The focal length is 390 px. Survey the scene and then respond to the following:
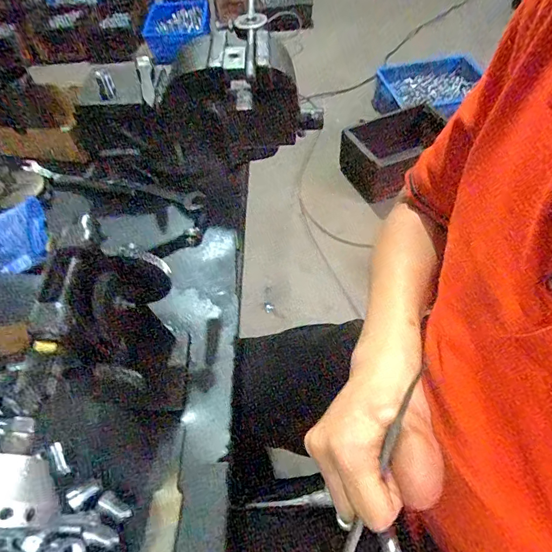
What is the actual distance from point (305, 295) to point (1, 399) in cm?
89.4

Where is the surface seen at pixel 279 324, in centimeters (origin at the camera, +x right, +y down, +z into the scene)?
(1.0, 14.2, 113.8)

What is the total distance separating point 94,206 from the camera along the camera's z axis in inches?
21.00

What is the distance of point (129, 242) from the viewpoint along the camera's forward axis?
499 millimetres

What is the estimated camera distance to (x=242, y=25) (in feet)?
1.768

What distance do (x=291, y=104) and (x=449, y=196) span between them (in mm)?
321

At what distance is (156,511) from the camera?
0.317 meters

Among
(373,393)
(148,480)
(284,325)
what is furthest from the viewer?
(284,325)

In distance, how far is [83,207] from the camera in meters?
0.533

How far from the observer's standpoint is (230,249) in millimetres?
502

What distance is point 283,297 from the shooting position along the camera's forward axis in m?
1.163

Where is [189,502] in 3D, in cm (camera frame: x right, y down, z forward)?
(-7.2, 19.0, 32.5)

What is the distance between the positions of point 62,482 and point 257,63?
0.471 m

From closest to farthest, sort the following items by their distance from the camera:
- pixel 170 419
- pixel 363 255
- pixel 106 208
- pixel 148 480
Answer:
pixel 148 480, pixel 170 419, pixel 106 208, pixel 363 255

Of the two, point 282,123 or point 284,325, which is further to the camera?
point 284,325

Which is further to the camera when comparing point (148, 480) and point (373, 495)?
point (148, 480)

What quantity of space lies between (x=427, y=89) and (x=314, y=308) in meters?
1.125

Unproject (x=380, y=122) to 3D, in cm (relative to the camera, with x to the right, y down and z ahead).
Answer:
(38.3, -56.0, 141.7)

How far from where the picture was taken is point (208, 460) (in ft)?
1.125

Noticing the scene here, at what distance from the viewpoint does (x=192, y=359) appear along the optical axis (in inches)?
15.77

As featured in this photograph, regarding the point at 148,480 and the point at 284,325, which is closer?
the point at 148,480

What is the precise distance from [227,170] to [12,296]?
1.057 feet

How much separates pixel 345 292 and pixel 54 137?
87.9cm
